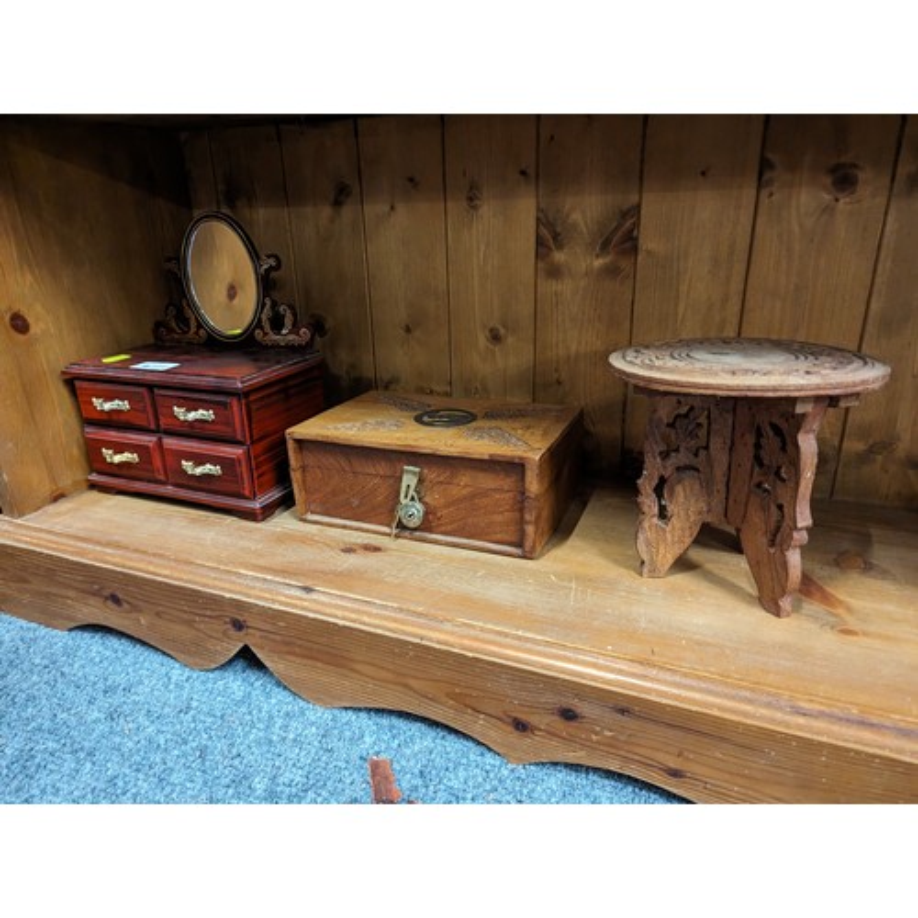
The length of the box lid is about twenty-seven centimetres.
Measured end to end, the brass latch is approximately six centimetres.
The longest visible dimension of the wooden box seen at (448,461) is twenty-seven centimetres.
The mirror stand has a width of seventeen centimetres.
